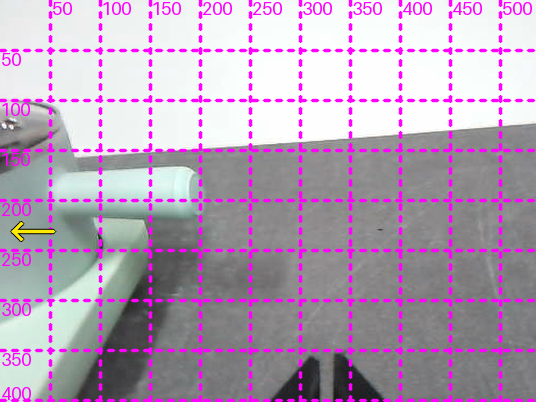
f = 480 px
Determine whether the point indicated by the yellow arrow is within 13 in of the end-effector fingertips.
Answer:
yes
